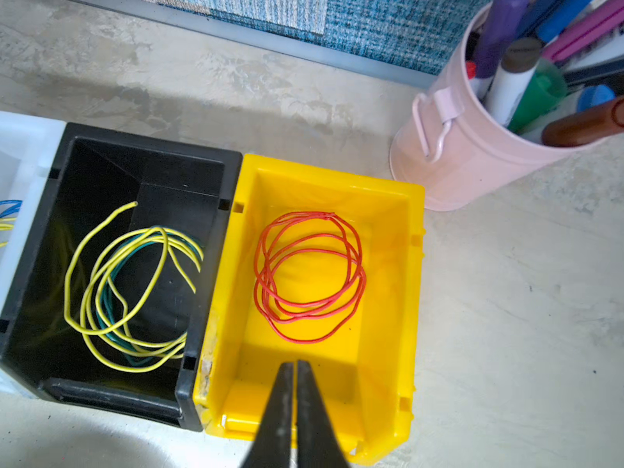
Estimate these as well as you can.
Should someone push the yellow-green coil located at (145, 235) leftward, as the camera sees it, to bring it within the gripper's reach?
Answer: No.
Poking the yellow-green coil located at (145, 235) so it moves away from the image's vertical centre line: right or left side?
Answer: Right.
